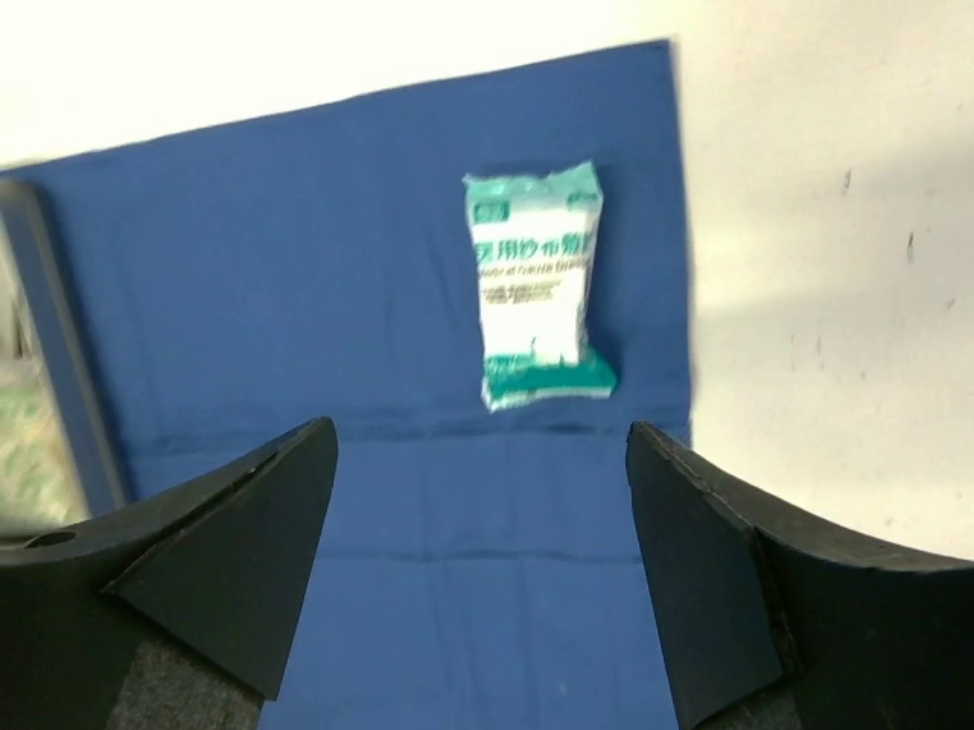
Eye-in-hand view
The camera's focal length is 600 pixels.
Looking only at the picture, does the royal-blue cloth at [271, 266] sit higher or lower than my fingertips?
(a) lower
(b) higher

b

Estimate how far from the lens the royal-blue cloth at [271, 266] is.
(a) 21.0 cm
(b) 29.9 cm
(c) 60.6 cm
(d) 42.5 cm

b

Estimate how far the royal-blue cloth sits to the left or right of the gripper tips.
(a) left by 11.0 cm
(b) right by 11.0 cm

a

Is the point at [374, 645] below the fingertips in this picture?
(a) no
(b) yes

b

